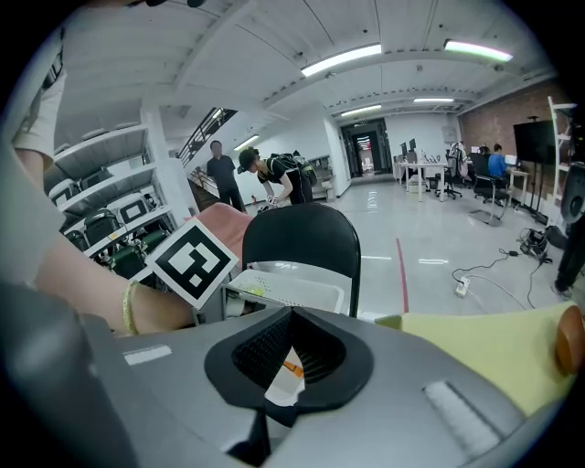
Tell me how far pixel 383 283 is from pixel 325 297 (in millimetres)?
907

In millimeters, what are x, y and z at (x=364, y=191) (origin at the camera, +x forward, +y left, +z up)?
(3891, -2193, 1455)

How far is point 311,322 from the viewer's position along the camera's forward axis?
75 mm

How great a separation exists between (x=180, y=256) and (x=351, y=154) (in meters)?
6.509

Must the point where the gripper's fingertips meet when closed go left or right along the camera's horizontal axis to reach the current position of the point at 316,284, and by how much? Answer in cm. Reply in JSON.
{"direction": "right", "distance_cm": 6.4}

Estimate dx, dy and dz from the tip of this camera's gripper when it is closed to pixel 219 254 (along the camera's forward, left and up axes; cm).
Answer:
(1.7, 6.4, 3.7)

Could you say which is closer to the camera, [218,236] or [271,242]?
[271,242]

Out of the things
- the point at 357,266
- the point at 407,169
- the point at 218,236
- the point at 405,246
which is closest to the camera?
the point at 357,266

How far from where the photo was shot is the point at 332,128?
139.21 inches

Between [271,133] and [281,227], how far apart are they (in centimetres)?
469.3

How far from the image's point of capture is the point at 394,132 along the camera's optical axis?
3575 millimetres

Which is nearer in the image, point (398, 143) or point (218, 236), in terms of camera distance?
point (218, 236)

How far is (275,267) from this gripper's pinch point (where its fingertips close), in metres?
1.530

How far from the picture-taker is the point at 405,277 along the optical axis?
0.913 meters

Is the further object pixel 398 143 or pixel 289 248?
pixel 398 143

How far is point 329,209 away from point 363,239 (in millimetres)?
1459

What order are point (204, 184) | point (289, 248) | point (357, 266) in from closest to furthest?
1. point (357, 266)
2. point (289, 248)
3. point (204, 184)

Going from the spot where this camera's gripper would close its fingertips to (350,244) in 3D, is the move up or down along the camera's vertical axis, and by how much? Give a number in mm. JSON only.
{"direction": "up", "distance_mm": 38}

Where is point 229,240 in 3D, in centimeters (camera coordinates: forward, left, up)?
(103.8, 50.2, -1.9)

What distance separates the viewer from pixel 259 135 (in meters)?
3.680

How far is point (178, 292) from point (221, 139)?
17.797 feet

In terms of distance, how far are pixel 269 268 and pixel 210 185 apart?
190.44 inches

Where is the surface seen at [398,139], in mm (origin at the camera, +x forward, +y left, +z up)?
(3637, -3773, 3576)

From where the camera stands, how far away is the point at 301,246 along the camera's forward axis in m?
0.415

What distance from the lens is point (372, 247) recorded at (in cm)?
140.8

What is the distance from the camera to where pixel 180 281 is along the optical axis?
9.5cm

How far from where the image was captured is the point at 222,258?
12.5 centimetres
